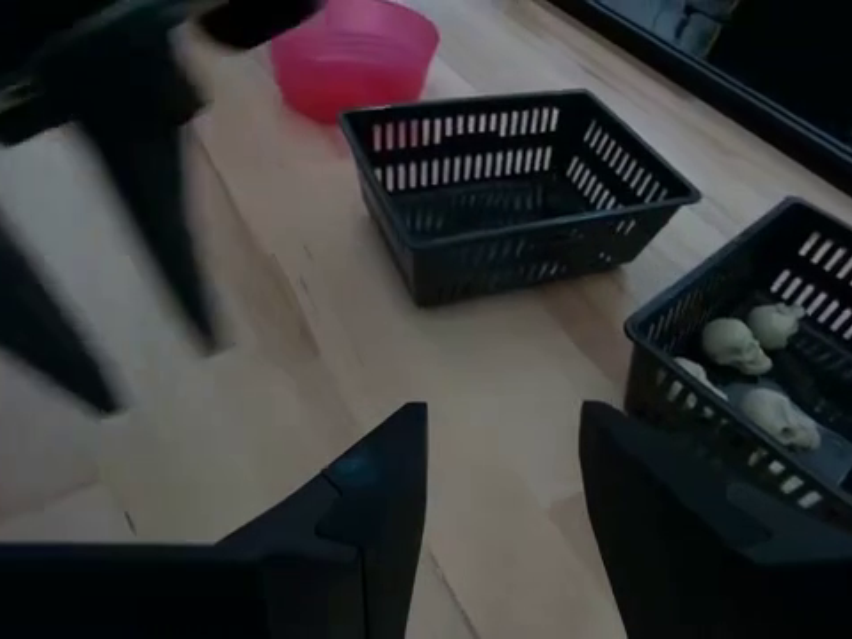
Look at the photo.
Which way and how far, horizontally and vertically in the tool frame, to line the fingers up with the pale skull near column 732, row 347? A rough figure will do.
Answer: Right: 120 millimetres, down: 49 millimetres.
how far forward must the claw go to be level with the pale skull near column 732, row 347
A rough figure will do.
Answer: Roughly 149 millimetres.
